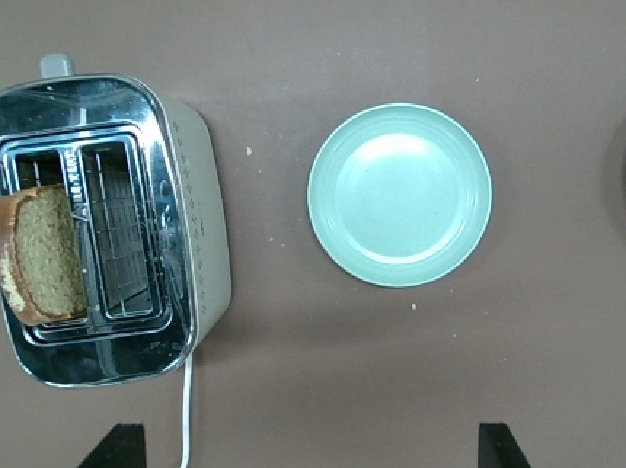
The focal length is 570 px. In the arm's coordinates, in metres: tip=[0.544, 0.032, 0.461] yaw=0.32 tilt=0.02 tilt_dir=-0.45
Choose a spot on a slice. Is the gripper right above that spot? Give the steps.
Slice: at (40, 268)
Spot straight below the gripper: (334, 237)
Gap right in the image ≈ -0.218 m
Gap up in the image ≈ 0.006 m, ignoring height (the point only appears below the landing spot because of the viewpoint)
Image right, in the arm's axes = (cos(yaw), sin(yaw)) = (cos(0.32), sin(0.32)) = (0.949, 0.315)
Image up, in the arm's axes = (-sin(yaw), cos(yaw)) = (-0.315, 0.949)
Move = gap right × image right + gap up × image up = -0.218 × (0.949, 0.315) + 0.006 × (-0.315, 0.949) = (-0.209, -0.063) m
New position = tip + move = (0.544, 0.032) + (-0.209, -0.063) = (0.335, -0.031) m
Distance to move = √((-0.209)² + (-0.063)²) = 0.218 m
Lined up (within 0.02 m)? 0.218 ≥ 0.02, so no
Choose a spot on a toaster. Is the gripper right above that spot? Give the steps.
Toaster: at (127, 150)
Spot straight below the gripper: (334, 237)
Gap right in the image ≈ -0.157 m
Gap up in the image ≈ 0.093 m
Image right, in the arm's axes = (cos(yaw), sin(yaw)) = (cos(0.32), sin(0.32)) = (0.949, 0.315)
Image up, in the arm's axes = (-sin(yaw), cos(yaw)) = (-0.315, 0.949)
Move = gap right × image right + gap up × image up = -0.157 × (0.949, 0.315) + 0.093 × (-0.315, 0.949) = (-0.178, 0.039) m
New position = tip + move = (0.544, 0.032) + (-0.178, 0.039) = (0.366, 0.071) m
Distance to move = √((-0.178)² + 0.039²) = 0.182 m
Lined up (within 0.02 m)? 0.182 ≥ 0.02, so no
